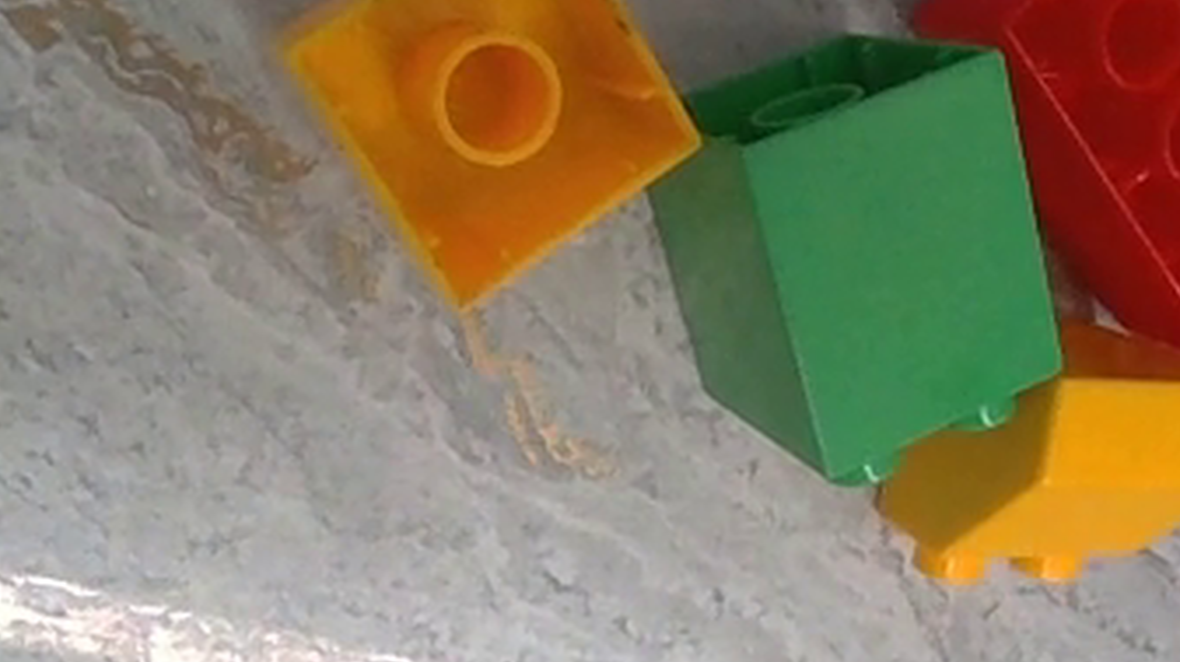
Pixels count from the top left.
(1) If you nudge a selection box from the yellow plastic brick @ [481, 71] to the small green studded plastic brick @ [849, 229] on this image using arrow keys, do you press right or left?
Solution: right
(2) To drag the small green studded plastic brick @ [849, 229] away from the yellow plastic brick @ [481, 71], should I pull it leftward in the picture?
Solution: no
